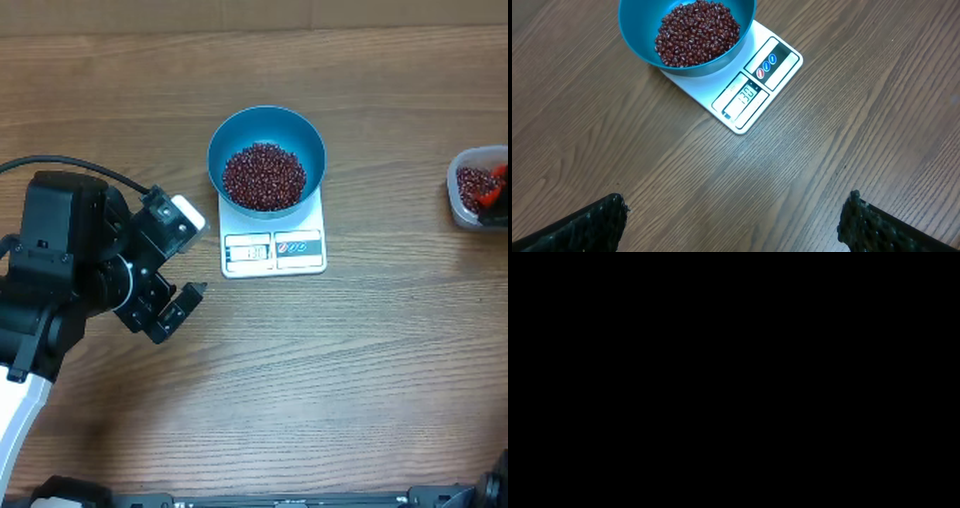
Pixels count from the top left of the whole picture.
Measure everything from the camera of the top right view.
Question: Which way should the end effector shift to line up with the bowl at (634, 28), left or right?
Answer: Left.

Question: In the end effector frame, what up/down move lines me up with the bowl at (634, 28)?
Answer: Up 5.7 centimeters.

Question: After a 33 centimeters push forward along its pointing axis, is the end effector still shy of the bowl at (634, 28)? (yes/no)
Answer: No.

